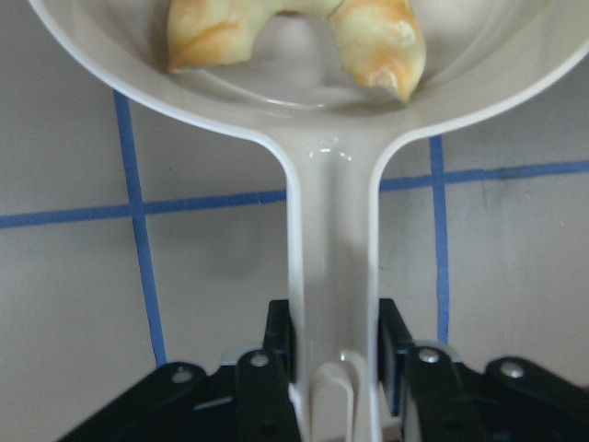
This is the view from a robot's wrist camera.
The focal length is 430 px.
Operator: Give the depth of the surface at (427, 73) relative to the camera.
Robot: 20.1 cm
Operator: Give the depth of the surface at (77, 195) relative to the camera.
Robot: 31.1 cm
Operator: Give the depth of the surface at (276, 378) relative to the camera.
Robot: 10.3 cm
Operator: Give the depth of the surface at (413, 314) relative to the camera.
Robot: 34.6 cm
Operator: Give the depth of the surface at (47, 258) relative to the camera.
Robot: 31.4 cm
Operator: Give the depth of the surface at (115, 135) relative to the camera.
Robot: 30.8 cm
